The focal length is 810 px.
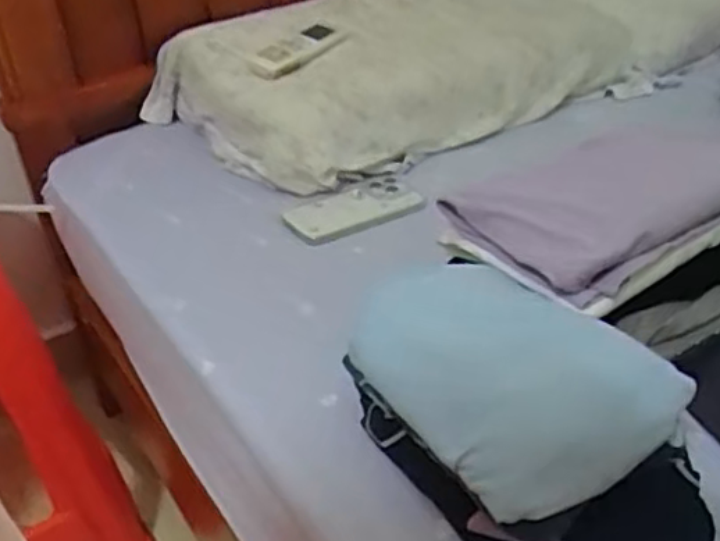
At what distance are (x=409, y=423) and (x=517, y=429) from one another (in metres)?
0.08

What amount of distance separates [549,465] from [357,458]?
0.609 feet

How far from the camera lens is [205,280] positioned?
78.1 cm

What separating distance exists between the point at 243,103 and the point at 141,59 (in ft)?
0.80

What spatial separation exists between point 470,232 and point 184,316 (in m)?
0.29

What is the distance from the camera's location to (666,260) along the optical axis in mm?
577

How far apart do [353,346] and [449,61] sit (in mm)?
530

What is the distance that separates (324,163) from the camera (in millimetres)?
859

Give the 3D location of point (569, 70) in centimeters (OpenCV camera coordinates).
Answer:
(26.5, -25.4, 103.1)

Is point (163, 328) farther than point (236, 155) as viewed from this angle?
No

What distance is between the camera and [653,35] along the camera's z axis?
987 millimetres

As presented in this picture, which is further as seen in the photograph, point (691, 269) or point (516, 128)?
point (516, 128)

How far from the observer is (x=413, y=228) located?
2.720 feet

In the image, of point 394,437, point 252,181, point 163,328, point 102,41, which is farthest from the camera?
point 102,41

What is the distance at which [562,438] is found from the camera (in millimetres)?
449

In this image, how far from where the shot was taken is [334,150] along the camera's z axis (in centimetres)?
87.3

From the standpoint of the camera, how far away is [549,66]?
1.03 meters

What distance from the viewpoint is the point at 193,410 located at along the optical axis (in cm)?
75.1

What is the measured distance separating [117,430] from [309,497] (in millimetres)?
841

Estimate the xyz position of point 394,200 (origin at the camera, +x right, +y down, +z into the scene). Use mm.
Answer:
(37, -76, 884)

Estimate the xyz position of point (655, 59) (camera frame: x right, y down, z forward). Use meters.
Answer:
(0.373, -0.266, 1.025)

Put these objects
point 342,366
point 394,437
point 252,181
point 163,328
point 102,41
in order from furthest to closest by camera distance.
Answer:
point 102,41
point 252,181
point 163,328
point 342,366
point 394,437
